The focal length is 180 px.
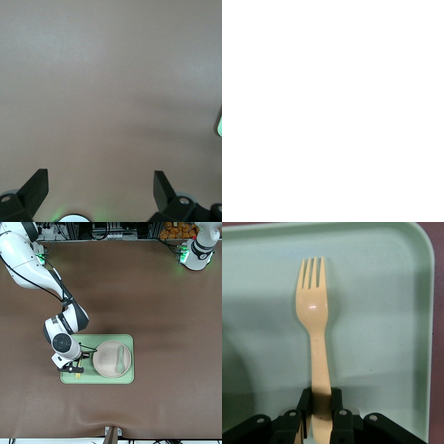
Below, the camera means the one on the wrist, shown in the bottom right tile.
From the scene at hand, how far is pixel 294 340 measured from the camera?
146 mm

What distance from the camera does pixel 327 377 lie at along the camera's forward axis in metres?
0.143

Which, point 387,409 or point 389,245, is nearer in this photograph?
point 389,245

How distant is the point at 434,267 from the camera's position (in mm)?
138

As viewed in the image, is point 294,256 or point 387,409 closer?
point 294,256

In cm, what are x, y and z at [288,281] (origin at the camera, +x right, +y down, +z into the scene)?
(-3.4, -3.9, 13.7)

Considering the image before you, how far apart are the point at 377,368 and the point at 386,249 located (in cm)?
9.4

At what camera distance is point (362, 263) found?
0.441ft

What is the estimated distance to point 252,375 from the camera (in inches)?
5.95

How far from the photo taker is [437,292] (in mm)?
142

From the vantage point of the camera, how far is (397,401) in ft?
0.514

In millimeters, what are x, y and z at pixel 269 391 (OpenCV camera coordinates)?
(-55, 51, 154)

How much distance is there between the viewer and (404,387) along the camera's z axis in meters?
0.154

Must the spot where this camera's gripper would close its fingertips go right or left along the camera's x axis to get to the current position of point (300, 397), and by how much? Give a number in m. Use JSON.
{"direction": "left", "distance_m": 0.019}

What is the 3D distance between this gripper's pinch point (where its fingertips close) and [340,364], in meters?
0.040

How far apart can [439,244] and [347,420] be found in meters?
0.144

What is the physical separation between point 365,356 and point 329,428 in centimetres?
6.6

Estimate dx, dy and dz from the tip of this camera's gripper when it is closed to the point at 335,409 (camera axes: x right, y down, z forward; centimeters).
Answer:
(1.1, -0.6, -3.7)

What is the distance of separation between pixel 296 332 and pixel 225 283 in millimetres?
65

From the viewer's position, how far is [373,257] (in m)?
0.133

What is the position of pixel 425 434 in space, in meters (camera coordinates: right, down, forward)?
(0.081, 0.089, 0.154)

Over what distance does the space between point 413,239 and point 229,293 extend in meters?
0.144

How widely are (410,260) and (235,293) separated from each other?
137 mm

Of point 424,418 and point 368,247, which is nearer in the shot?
point 368,247
